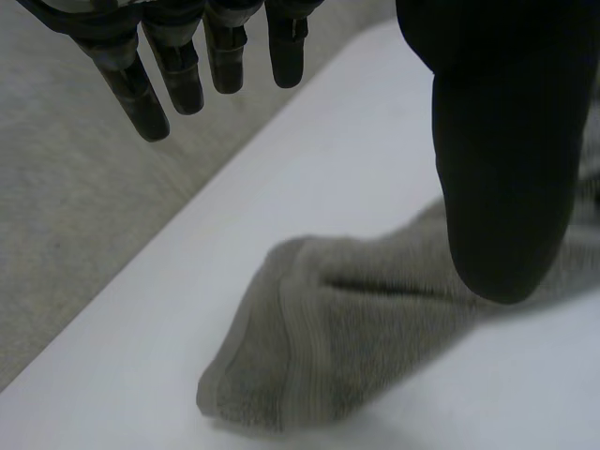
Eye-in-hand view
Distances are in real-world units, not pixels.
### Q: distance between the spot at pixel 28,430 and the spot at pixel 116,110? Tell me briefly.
0.465 metres or so.

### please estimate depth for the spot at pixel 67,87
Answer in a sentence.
I'd estimate 0.546 metres.

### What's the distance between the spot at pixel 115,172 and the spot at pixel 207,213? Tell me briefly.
Close to 0.165 metres.

